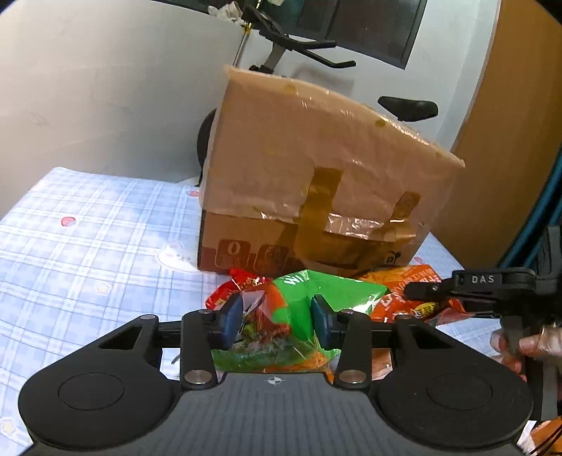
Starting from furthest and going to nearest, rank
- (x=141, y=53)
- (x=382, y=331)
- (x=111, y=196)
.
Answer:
(x=141, y=53), (x=111, y=196), (x=382, y=331)

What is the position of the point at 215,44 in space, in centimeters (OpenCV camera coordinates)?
(-35.6, -108.5, 113.9)

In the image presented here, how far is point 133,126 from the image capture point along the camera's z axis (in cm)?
97.1

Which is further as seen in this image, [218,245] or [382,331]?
[218,245]

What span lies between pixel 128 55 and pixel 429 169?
1158 millimetres

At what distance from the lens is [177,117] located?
1.19m

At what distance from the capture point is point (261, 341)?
12.4cm

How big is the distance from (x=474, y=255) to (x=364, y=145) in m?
0.63

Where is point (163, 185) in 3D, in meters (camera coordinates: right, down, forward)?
(-0.208, -0.092, 0.428)

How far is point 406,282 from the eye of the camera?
25.2 centimetres

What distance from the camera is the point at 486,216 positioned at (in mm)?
555

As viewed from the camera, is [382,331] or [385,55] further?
[385,55]

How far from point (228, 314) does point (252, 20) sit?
4.326ft

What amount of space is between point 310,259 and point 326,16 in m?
1.72

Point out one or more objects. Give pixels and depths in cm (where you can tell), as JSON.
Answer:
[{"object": "green snack bag", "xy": [334, 291]}, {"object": "exercise bike", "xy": [407, 105], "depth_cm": 80.6}, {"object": "red packet", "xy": [242, 281]}, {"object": "orange snack bag", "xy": [397, 298], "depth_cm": 22.7}, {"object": "taped cardboard box", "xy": [281, 158], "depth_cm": 22.2}, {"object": "blue checked bedsheet", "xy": [88, 228], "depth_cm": 28.4}]

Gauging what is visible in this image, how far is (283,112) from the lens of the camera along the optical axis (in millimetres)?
197

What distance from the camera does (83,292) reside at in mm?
208

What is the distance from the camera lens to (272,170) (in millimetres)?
227
